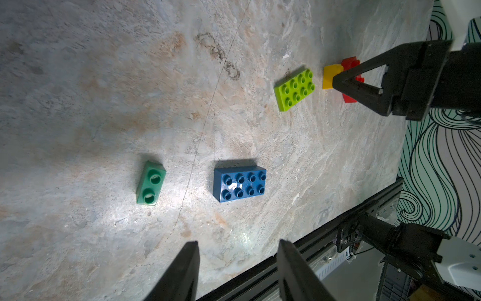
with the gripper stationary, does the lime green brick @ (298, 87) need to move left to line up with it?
Yes

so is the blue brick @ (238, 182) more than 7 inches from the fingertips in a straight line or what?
No

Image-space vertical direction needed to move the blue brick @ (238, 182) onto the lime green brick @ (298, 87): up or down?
Up

